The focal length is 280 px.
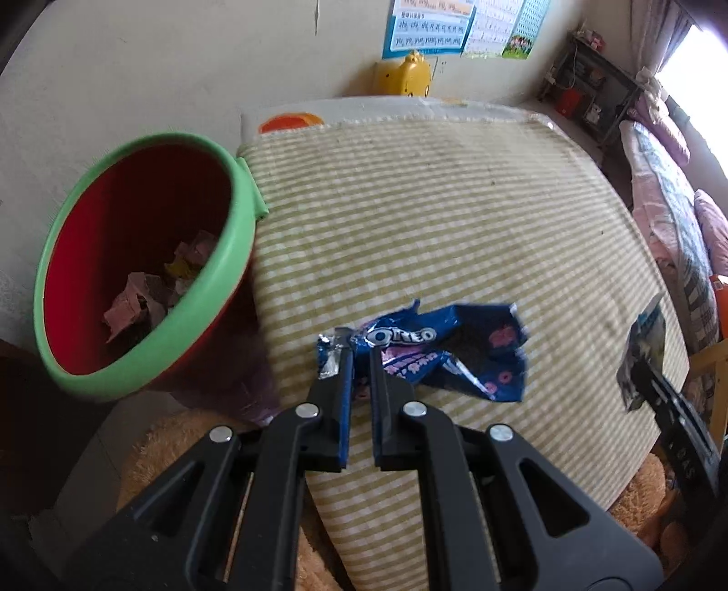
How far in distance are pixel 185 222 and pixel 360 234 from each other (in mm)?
248

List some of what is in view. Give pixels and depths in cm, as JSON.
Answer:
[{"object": "Oreo wrapper", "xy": [446, 355], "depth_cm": 13.4}, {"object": "red bin", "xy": [137, 254], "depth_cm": 27.8}]

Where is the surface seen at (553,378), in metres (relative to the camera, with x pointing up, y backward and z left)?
(-0.072, -0.171, -0.148)

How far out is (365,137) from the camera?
255 mm

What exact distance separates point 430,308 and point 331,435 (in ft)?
0.427

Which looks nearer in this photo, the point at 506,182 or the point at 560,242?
the point at 560,242

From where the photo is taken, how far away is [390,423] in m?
0.072

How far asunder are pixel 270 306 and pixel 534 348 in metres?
0.192

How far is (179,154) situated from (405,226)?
22.5cm

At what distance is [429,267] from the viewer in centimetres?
19.8

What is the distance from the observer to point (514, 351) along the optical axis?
0.455 feet

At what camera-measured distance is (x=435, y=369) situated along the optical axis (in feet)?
0.438

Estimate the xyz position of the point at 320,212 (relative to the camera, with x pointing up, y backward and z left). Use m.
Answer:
(0.056, -0.208, 0.032)

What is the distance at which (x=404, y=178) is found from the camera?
0.768 feet

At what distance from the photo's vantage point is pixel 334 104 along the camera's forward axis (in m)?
0.282

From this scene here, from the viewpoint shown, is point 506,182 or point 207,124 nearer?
point 506,182

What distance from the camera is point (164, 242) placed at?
0.308m

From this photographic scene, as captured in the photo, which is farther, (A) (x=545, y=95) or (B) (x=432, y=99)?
(A) (x=545, y=95)
